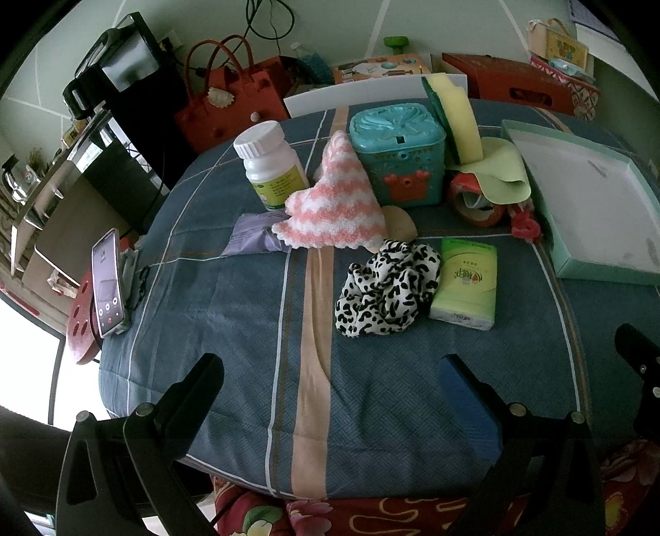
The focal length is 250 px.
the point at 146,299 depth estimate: 30cm.
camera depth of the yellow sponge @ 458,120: 17cm.
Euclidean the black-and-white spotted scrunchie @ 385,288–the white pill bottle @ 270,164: 18cm.
